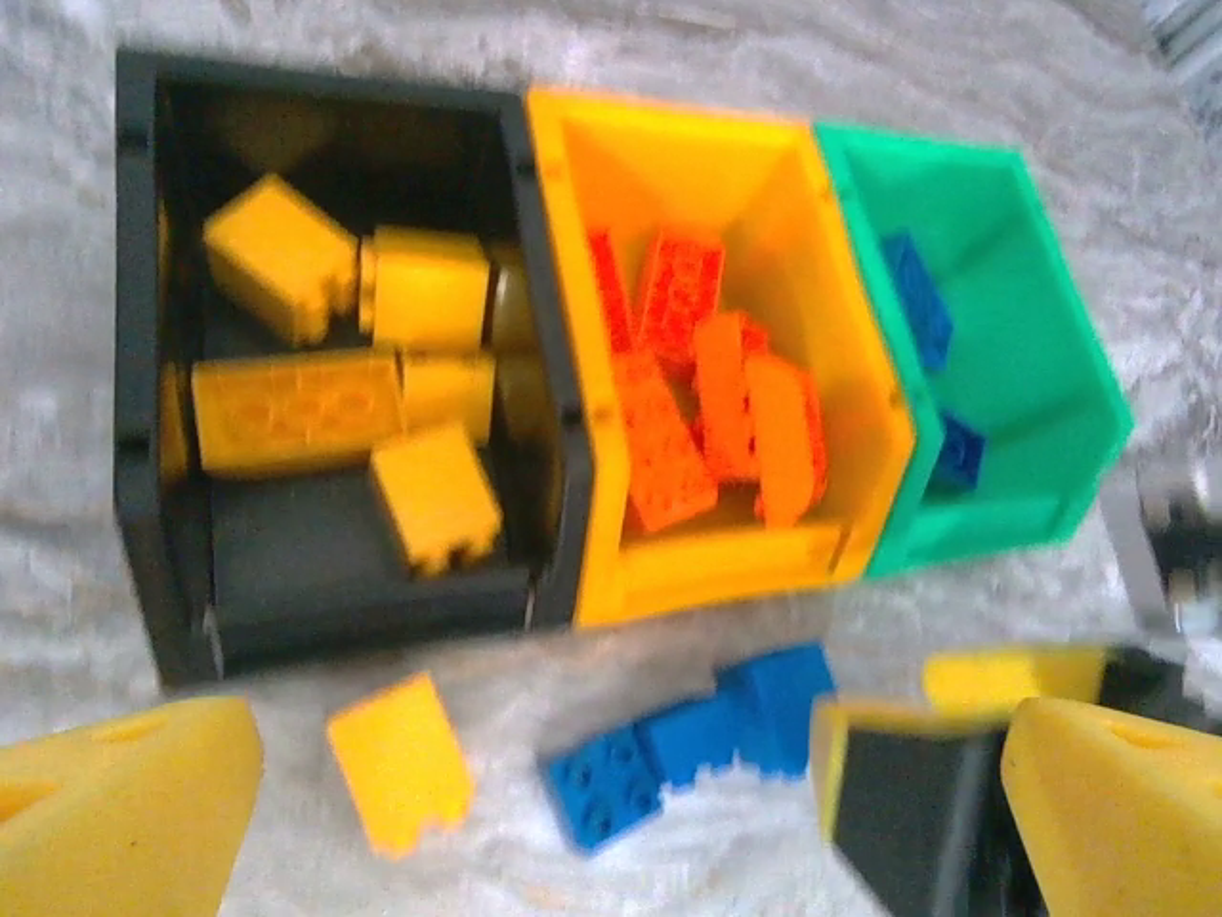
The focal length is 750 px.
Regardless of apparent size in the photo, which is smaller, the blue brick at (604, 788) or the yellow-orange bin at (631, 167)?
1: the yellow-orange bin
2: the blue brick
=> 2
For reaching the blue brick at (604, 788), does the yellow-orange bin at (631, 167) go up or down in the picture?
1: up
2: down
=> 2
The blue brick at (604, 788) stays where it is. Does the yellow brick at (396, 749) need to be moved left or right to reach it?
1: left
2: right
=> 2
